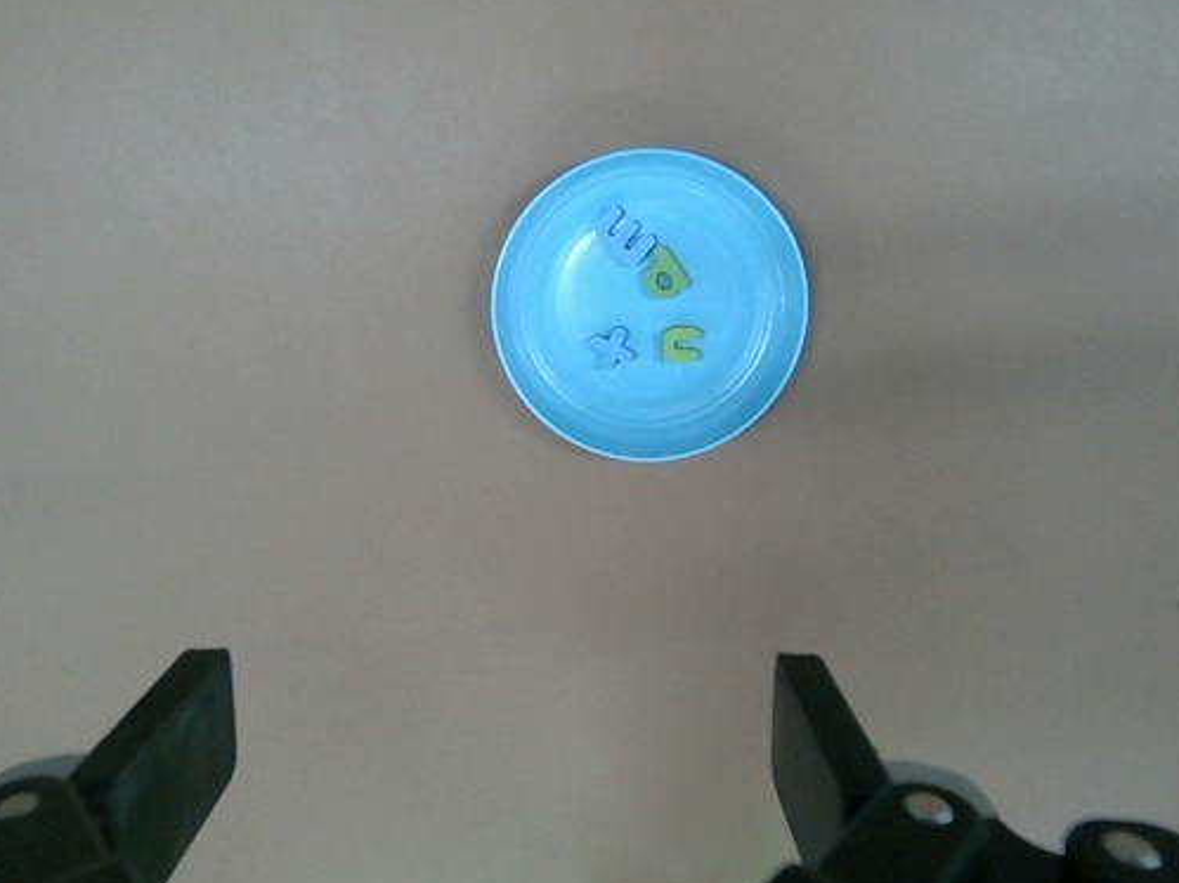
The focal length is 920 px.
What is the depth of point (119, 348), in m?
0.62
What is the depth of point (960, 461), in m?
0.61
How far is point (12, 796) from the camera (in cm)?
10.3
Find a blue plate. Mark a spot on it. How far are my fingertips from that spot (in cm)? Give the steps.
Where the fingertips would meet: pixel (503, 705), depth: about 16.4 cm
Blue plate: pixel (650, 296), depth: about 59.8 cm
Forward = object depth - fingertip depth = 59.8 - 16.4 = 43.4 cm
Right of the fingertips: about 6.9 cm
Down from the fingertips: about -10.3 cm
Distance = sqrt(forward^2 + right^2 + down^2) = sqrt(43.4^2 + 6.9^2 + (-10.3)^2) = 45.1 cm
